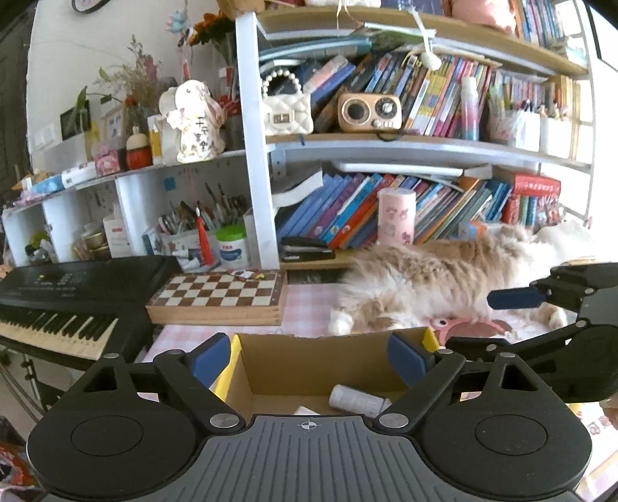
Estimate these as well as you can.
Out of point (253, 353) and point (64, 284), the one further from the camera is point (64, 284).
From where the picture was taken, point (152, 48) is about five hundred eighty-three millimetres away.
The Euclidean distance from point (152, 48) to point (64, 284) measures seven hundred fifty-one millimetres.
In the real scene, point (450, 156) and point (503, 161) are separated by two hundred twenty-two millimetres, point to point.
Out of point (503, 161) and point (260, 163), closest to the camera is point (260, 163).
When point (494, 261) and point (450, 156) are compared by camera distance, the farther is point (450, 156).
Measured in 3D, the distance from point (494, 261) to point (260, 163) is five hundred eight millimetres.
